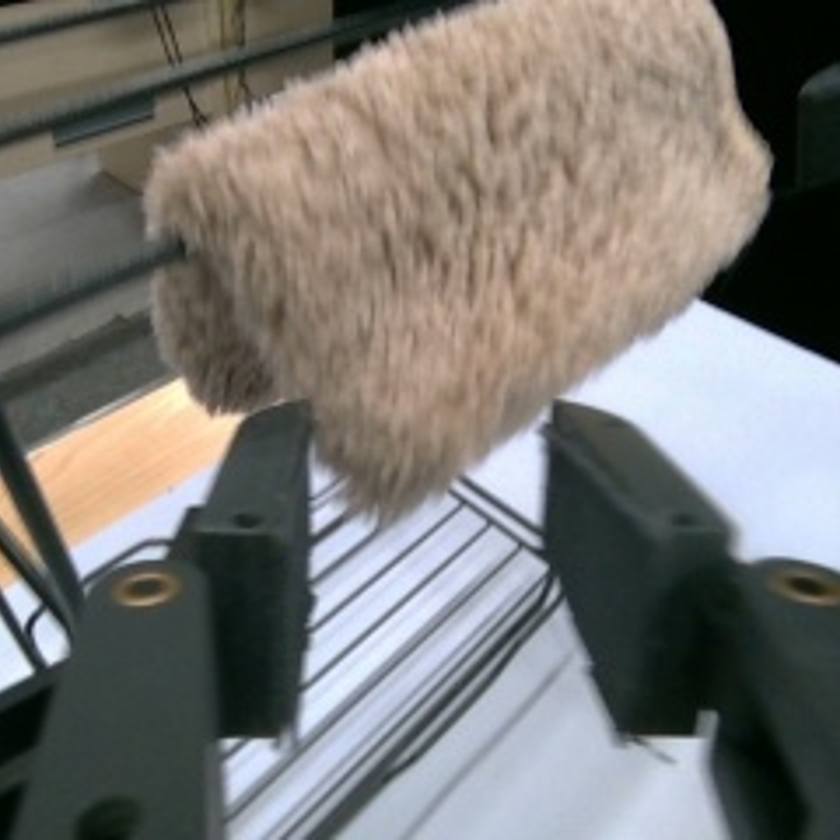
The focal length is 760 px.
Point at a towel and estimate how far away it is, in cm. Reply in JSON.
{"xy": [467, 229], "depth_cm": 12.8}
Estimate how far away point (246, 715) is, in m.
0.082
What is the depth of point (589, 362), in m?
0.139
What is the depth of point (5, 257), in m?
1.709
